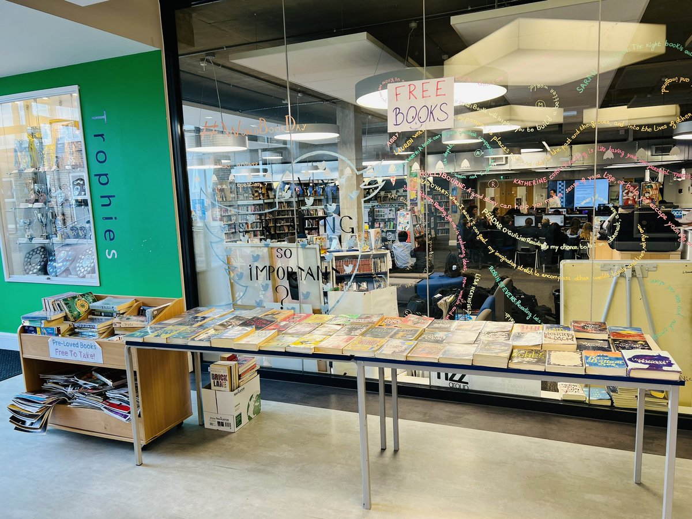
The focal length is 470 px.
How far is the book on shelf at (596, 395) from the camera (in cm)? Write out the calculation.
Opposite edges: (586, 396), (610, 396)
Actual size ≈ 18.6 cm
Size in the image = 610 − 586 = 24 px
Distance from the camera = focal length × actual size ÷ size in the image = 470 × 18.6 ÷ 24 = 364.2 cm
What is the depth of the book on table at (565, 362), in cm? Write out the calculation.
Opposite edges: (545, 362), (584, 363)
Actual size ≈ 18.6 cm
Size in the image = √((584 − 545)² + (363 − 362)²) = 39 px
Distance from the camera = focal length × actual size ÷ size in the image = 470 × 18.6 ÷ 39 = 224.2 cm
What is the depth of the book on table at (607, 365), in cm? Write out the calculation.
Opposite edges: (584, 363), (626, 364)
Actual size ≈ 19.9 cm
Size in the image = √((626 − 584)² + (364 − 363)²) = 42 px
Distance from the camera = focal length × actual size ÷ size in the image = 470 × 19.9 ÷ 42 = 222.7 cm
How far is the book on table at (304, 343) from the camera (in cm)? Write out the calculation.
Opposite edges: (286, 350), (327, 335)
Actual size ≈ 25.7 cm
Size in the image = √((327 − 286)² + (350 − 335)²) = 44 px
Distance from the camera = focal length × actual size ÷ size in the image = 470 × 25.7 ÷ 44 = 274.5 cm
